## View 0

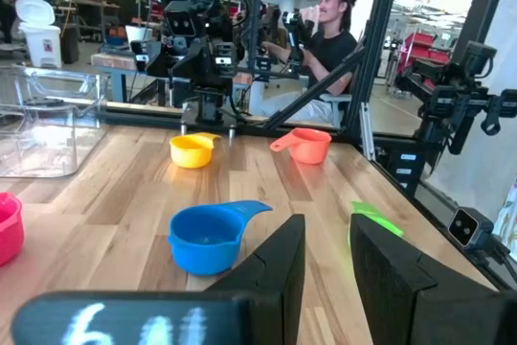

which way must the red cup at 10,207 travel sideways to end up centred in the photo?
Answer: right
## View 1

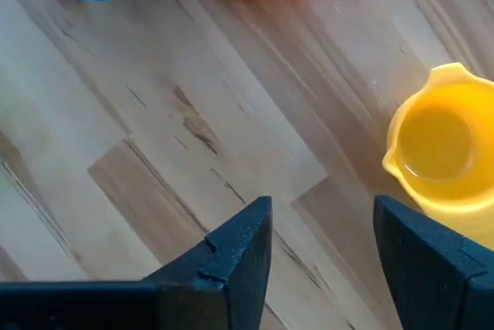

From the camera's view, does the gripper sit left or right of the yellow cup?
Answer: left
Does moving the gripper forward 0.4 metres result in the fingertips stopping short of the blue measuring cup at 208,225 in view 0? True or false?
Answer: false
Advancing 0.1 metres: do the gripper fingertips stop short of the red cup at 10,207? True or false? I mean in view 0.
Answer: true
